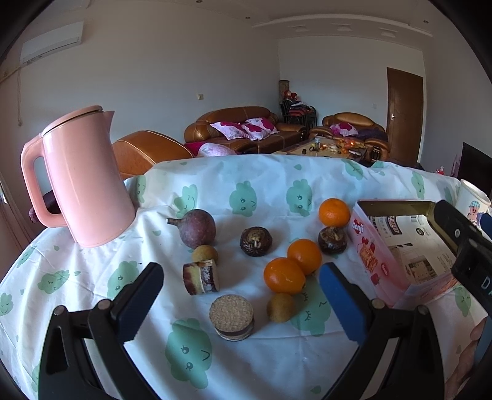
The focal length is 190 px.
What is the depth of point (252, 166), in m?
0.320
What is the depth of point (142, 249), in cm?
22.6
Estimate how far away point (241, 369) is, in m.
0.106
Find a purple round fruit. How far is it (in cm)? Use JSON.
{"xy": [197, 228], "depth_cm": 20.8}
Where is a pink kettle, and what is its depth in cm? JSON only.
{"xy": [83, 178], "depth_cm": 20.3}
